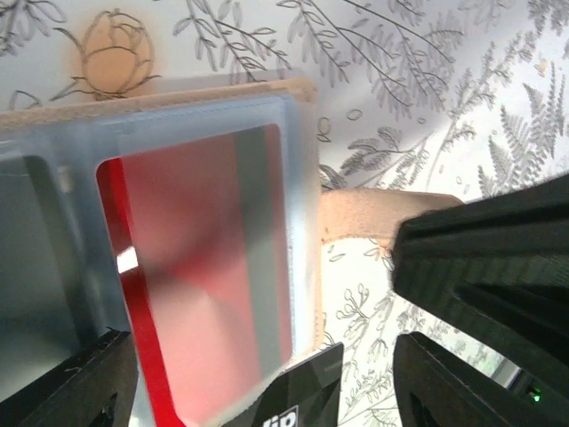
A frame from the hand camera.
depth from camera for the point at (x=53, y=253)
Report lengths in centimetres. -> 8.4 centimetres.
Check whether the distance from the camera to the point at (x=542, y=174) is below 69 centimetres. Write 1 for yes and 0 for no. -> 1
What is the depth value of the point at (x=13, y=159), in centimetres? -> Roughly 7.5 centimetres.
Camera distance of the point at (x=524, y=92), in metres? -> 0.245 metres.
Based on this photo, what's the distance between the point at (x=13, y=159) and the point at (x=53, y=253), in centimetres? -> 2.2 centimetres or so.
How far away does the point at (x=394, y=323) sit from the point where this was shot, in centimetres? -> Roughly 20.4 centimetres.
